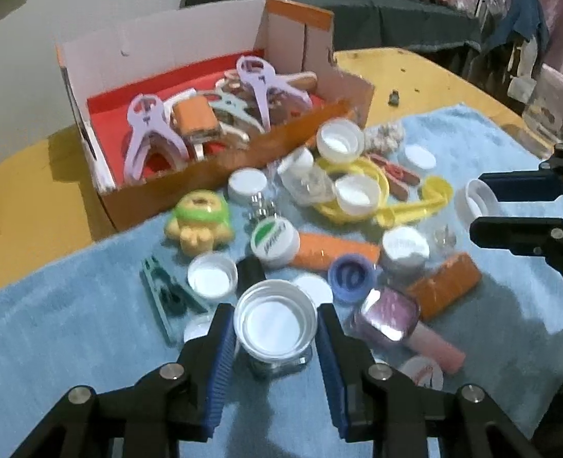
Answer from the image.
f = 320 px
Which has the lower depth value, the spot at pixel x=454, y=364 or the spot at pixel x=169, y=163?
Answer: the spot at pixel x=454, y=364
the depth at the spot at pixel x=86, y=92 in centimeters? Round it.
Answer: about 29 centimeters
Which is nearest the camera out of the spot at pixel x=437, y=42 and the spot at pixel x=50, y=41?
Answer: the spot at pixel x=50, y=41
